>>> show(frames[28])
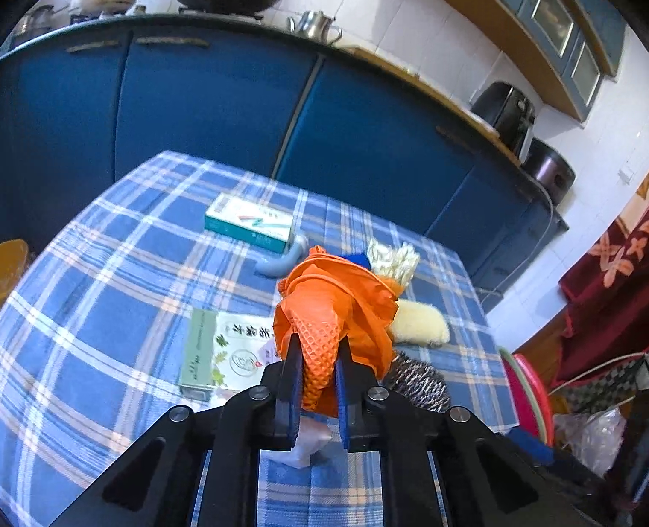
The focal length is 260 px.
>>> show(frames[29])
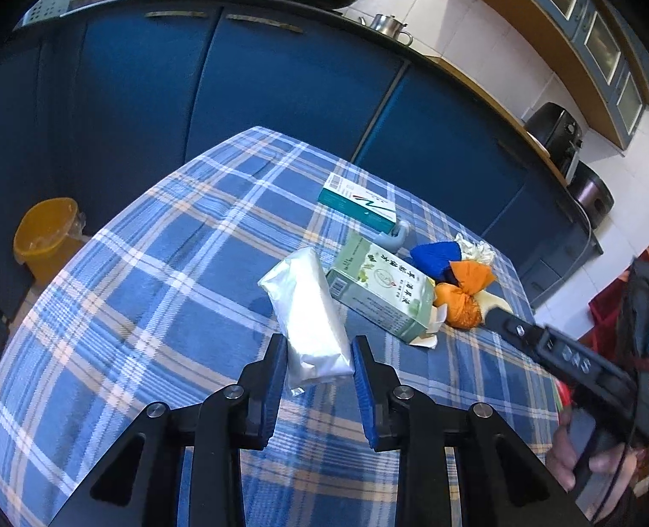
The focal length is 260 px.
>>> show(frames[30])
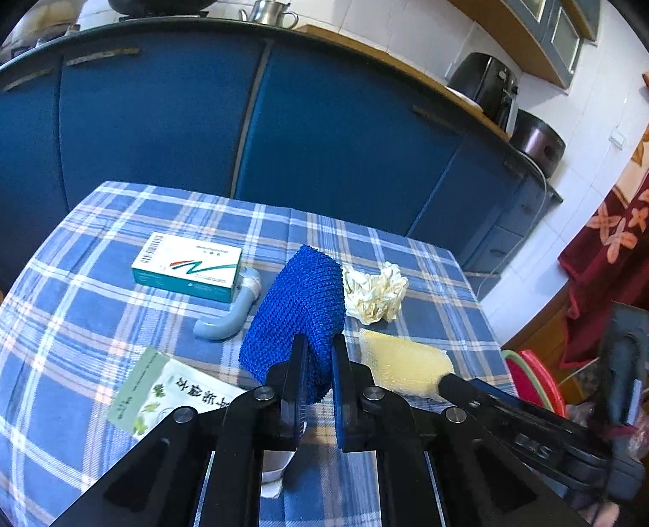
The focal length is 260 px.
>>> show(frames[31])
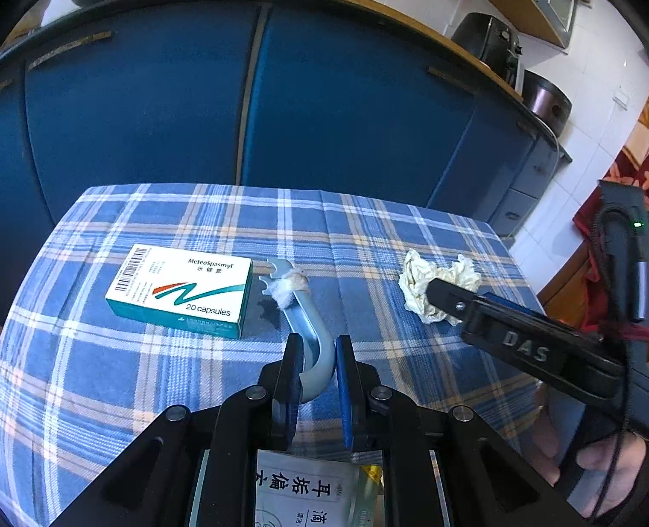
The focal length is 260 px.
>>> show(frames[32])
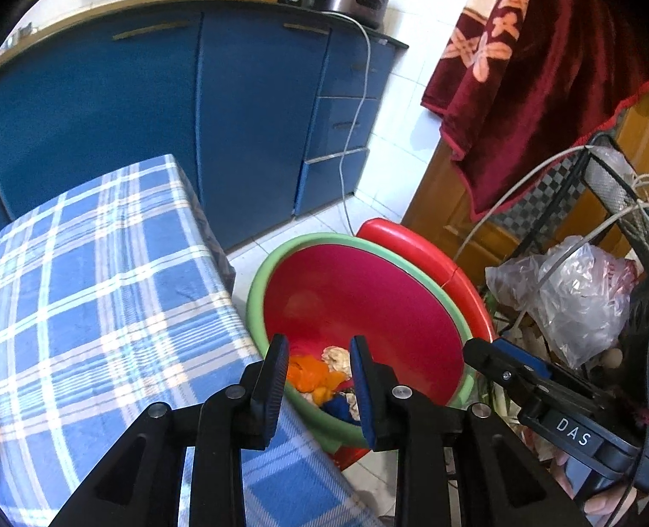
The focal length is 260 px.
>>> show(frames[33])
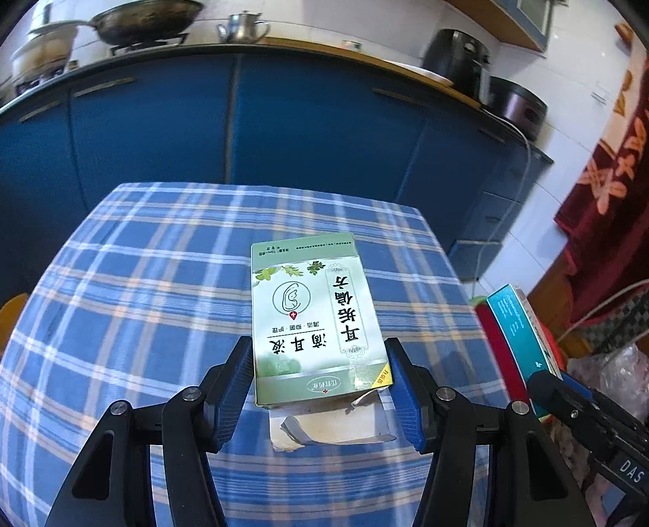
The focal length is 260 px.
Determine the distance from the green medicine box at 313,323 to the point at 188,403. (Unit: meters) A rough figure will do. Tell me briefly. 0.06 m or so.
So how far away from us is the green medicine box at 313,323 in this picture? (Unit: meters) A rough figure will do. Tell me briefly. 0.11 m from the camera.
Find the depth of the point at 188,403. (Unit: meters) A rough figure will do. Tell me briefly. 0.07 m from the camera.
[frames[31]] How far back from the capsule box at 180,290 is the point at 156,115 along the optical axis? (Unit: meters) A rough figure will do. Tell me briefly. Roughly 0.14 m farther from the camera.
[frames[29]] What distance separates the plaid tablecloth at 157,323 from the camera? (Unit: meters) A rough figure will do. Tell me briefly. Estimated at 0.13 m.
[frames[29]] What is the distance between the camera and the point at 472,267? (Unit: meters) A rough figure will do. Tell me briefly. Looks like 0.22 m.
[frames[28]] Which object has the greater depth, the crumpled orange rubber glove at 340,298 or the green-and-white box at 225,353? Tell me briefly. The farther one is the green-and-white box.
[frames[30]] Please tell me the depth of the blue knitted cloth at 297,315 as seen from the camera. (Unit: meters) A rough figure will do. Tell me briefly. Approximately 0.12 m.
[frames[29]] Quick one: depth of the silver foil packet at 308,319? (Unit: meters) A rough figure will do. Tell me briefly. I'd say 0.12 m.
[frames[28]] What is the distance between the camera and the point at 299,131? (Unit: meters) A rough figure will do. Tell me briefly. Approximately 0.49 m.
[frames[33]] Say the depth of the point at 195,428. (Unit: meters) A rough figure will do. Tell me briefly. Estimated at 0.06 m.
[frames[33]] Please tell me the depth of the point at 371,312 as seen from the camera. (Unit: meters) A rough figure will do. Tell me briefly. Estimated at 0.11 m.
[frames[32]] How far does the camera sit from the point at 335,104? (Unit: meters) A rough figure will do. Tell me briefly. 0.77 m from the camera.
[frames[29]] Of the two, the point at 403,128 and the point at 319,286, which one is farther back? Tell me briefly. Looks like the point at 403,128.
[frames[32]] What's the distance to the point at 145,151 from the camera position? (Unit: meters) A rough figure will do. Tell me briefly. About 0.42 m from the camera.
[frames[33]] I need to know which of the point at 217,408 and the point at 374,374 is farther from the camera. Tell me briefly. That would be the point at 374,374.
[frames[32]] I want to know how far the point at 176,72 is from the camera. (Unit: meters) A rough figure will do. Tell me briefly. The camera is 0.35 m from the point at 176,72.
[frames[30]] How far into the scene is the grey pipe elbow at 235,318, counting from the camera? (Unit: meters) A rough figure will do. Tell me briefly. Roughly 0.18 m.
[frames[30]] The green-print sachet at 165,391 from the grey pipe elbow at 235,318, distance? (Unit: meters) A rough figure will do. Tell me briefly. Approximately 0.08 m.
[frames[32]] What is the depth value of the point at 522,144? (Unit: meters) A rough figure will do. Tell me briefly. Maybe 0.54 m.
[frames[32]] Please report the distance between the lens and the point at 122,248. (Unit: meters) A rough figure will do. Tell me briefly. Approximately 0.17 m.
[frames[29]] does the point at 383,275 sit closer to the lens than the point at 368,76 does yes
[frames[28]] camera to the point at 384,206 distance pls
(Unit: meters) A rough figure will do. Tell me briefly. I'd say 0.66 m.
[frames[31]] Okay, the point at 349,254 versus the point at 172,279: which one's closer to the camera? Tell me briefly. Should be the point at 172,279.
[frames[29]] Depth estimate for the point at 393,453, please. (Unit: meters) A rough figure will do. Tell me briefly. I'd say 0.13 m.
